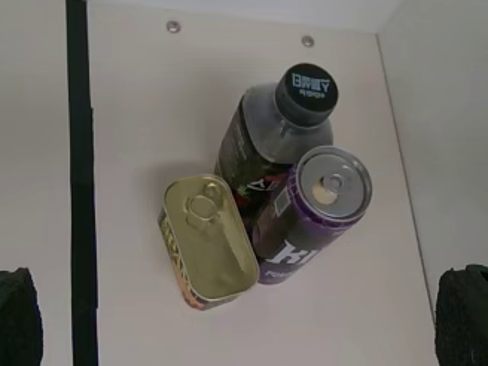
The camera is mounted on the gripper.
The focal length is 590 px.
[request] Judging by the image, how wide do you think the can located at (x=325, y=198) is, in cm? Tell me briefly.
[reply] Best guess: 4.9 cm.
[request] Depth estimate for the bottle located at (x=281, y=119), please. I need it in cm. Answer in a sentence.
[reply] It's 40.0 cm away.
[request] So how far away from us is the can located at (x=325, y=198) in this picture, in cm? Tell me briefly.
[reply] 38.0 cm or so.
